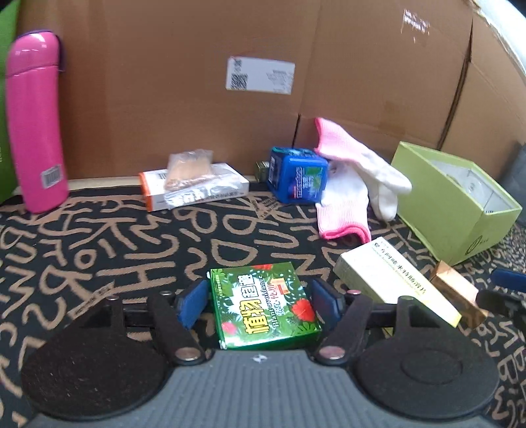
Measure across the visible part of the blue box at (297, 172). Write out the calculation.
Real span ≈ 6.8 cm
Opposite edges: (293, 204), (301, 148)
Span in the image = √((301 - 293)² + (204 - 148)²) = 57 px
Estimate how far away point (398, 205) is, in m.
0.31
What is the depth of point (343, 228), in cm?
23.0
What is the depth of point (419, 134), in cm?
35.2
